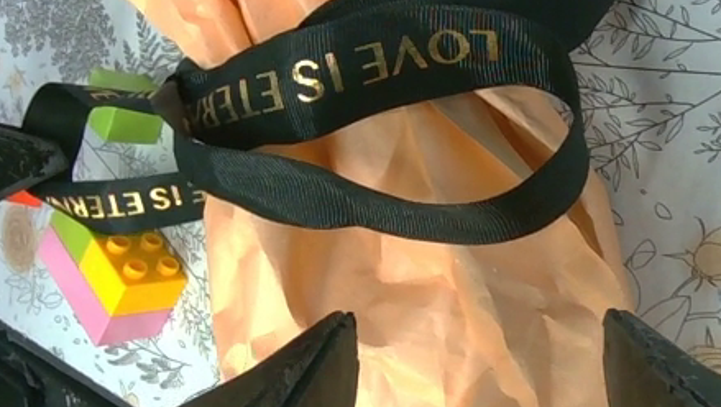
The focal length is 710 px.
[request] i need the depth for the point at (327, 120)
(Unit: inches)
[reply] 6.8in
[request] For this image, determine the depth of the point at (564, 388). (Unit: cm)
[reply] 16.3cm
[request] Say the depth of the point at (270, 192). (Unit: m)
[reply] 0.177m
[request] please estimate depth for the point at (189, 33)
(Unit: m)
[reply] 0.226m
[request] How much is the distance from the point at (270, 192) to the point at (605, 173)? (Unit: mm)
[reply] 101mm
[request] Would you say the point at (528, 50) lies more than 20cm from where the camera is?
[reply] no
